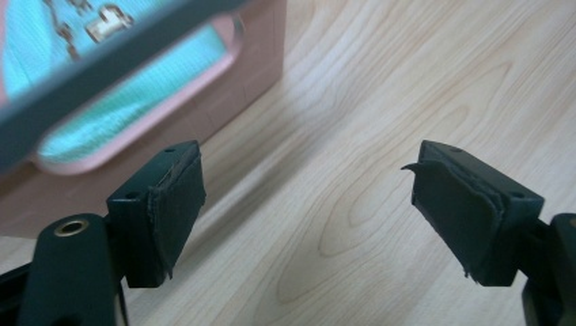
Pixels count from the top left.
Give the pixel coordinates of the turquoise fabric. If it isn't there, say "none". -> (128,102)
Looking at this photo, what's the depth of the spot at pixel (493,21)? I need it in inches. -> 8.2 inches
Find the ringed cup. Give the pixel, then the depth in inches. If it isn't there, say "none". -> none
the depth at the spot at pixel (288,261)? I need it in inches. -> 5.9 inches
